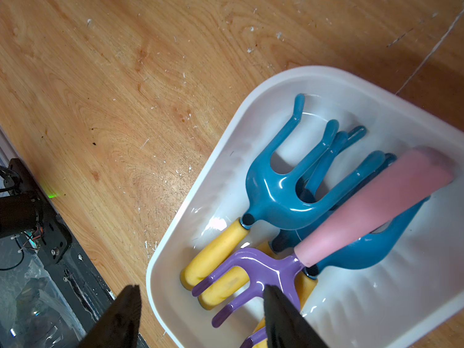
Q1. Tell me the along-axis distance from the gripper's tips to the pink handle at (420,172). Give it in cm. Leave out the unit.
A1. 4.9

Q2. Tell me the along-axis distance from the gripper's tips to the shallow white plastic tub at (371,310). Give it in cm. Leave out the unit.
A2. 3.6

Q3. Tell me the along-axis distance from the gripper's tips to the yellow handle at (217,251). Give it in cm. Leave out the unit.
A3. 9.6

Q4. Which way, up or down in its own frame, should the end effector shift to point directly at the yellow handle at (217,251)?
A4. down

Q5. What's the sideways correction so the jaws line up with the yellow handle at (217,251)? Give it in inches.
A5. right by 0.4

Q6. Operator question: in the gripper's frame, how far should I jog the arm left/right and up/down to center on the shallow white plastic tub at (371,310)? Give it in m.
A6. right by 0.123, down by 0.062

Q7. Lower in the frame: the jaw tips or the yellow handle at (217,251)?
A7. the jaw tips

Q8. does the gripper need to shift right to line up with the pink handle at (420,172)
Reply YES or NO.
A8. YES

